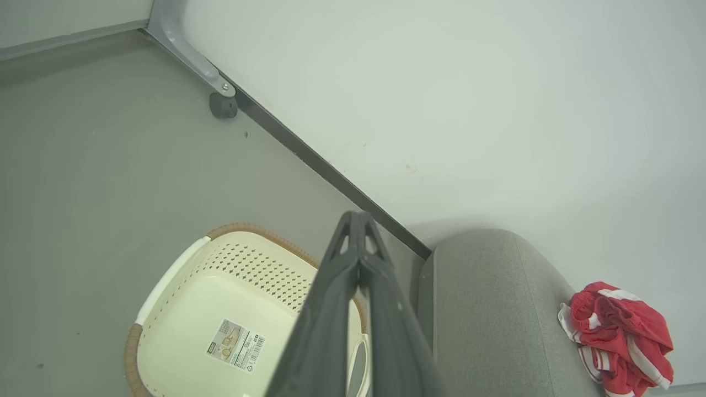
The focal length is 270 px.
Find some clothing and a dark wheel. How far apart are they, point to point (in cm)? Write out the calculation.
Clothing: pixel (611, 323), depth ≈ 48.0 cm
Dark wheel: pixel (224, 105), depth ≈ 59.3 cm
Difference across the image ≈ 90.0 cm
Depth difference = 59.3 − 48.0 = 11.3 cm
Distance = √(difference across the image² + depth difference²) = √(90.0² + 11.3²) = 90.7 cm
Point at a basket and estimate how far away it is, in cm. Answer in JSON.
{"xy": [217, 317], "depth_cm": 44.6}
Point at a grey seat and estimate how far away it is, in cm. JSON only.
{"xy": [493, 290], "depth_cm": 59.0}
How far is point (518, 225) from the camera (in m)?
0.745
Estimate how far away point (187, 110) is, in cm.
57.1
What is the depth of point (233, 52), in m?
0.588
